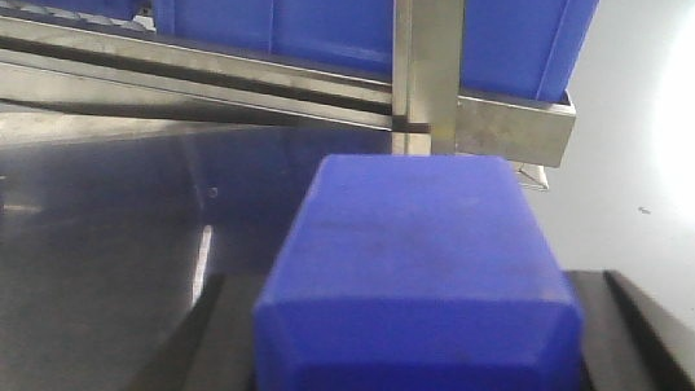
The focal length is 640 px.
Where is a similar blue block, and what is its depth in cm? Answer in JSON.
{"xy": [418, 312], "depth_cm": 7.7}
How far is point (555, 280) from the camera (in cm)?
8.2
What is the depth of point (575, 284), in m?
0.108
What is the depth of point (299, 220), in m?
0.100
